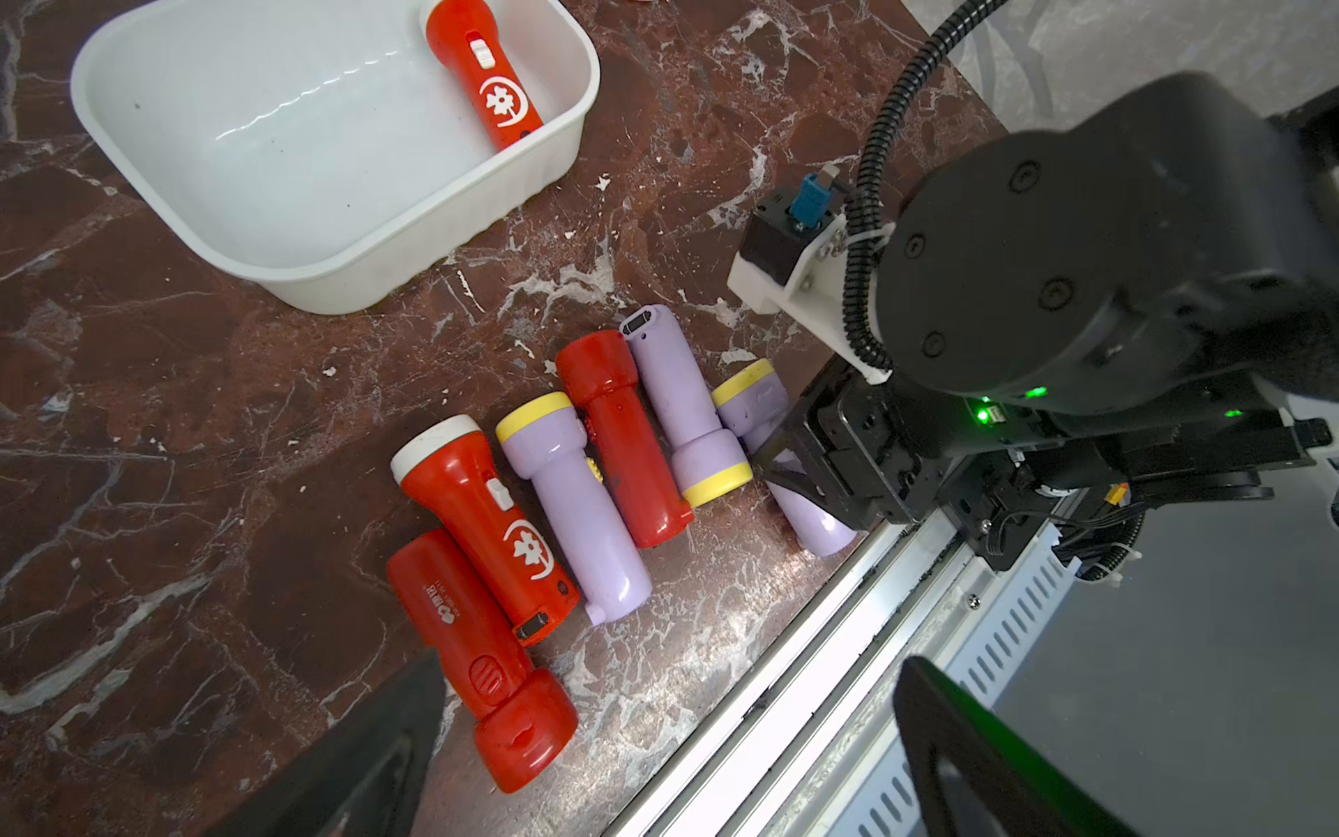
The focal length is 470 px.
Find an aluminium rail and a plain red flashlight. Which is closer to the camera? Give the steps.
Aluminium rail: pixel (797, 651), depth ≈ 30.2 cm
Plain red flashlight: pixel (625, 434), depth ≈ 27.3 cm
Comparison: 27.3 < 30.2
Closer to the camera: plain red flashlight
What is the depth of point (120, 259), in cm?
26.5
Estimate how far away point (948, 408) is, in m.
0.19
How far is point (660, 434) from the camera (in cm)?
30.9
